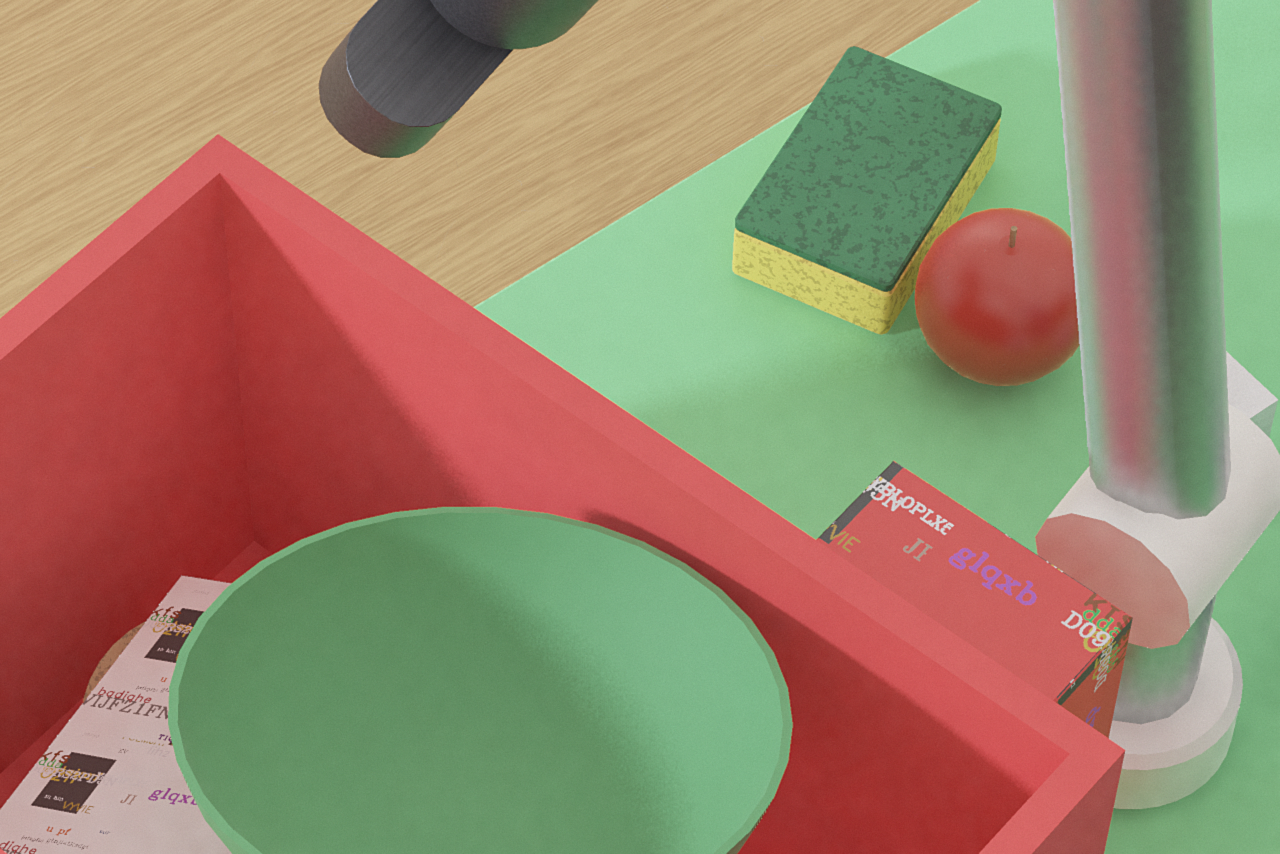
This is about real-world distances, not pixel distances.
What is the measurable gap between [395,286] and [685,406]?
26.9 centimetres

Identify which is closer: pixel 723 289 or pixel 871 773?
pixel 871 773

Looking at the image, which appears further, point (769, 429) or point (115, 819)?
point (769, 429)

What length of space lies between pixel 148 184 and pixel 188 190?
43.09 inches

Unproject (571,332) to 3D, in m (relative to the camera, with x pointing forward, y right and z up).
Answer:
(1.686, -0.027, 0.037)

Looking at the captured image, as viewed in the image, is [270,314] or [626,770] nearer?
[626,770]

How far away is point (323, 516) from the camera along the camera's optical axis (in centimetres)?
156.5

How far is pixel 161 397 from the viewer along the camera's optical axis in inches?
59.02

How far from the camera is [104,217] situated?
8.231 feet

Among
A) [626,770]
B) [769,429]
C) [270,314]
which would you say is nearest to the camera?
[626,770]

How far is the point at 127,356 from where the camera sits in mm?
1464

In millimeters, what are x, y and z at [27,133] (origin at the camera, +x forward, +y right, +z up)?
(2546, -364, 174)

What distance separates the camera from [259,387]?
1.532 metres

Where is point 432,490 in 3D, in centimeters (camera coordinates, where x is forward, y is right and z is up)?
(149.2, -7.2, -2.2)

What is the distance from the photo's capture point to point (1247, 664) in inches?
62.95

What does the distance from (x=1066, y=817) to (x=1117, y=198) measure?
0.634 feet

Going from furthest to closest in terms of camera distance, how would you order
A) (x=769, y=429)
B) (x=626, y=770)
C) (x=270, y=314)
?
(x=769, y=429), (x=270, y=314), (x=626, y=770)

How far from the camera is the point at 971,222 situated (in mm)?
1647

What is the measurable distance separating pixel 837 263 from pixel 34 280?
920 mm

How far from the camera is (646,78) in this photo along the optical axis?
8.467ft

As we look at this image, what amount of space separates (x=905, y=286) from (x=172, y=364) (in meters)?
0.329

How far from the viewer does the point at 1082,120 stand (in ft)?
4.327

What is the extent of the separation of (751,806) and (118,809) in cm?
22.5
